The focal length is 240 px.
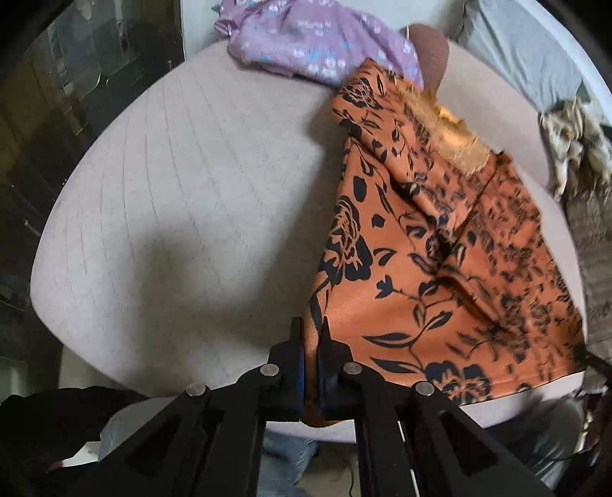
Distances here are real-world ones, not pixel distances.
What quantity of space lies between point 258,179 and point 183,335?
183 mm

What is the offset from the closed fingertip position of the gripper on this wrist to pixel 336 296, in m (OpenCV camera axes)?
(0.019, -0.008, 0.029)

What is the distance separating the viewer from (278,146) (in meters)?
0.28

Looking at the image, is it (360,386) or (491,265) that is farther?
(491,265)

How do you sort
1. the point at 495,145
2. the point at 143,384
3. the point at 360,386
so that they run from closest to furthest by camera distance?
the point at 360,386
the point at 143,384
the point at 495,145

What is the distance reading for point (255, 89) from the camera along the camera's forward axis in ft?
1.08

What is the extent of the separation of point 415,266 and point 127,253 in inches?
11.25

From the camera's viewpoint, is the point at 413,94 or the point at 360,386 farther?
the point at 413,94

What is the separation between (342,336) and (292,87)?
1.364ft

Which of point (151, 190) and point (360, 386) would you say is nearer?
point (360, 386)

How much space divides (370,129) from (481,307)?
9.62 inches

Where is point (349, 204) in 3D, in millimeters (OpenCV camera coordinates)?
(34, -44, 188)

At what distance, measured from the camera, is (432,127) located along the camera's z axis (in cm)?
34.8

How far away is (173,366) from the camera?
0.534ft

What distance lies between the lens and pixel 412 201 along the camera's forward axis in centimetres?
24.1

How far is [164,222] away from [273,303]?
5.45 inches

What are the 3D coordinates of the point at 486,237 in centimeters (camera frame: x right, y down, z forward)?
(24.5, -2.8, 25.5)

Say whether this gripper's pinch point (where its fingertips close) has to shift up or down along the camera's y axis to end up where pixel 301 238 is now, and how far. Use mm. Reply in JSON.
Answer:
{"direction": "up", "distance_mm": 54}

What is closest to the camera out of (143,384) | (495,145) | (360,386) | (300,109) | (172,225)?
(360,386)

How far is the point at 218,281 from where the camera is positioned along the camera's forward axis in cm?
19.9

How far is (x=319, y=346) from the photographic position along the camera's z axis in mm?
97

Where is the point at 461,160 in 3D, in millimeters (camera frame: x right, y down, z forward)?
(287, -183, 346)

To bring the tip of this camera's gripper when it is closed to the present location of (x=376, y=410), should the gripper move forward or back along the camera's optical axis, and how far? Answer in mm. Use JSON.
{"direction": "back", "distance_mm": 73}

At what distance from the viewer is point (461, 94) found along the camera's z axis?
1.389 feet

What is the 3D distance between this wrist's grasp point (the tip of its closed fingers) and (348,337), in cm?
4.2

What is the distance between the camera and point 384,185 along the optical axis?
230 millimetres

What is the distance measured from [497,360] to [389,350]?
0.462 feet
